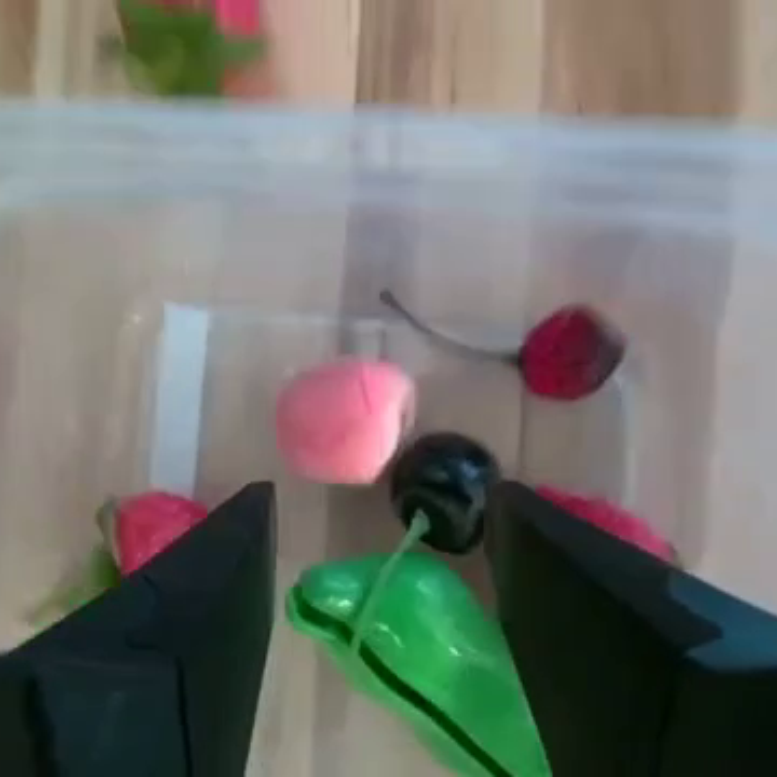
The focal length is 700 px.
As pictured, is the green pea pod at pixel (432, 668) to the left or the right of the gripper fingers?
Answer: Right.
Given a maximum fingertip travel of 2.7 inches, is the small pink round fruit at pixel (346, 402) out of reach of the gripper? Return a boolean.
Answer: False
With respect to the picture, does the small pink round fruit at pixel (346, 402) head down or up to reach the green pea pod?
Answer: Down.
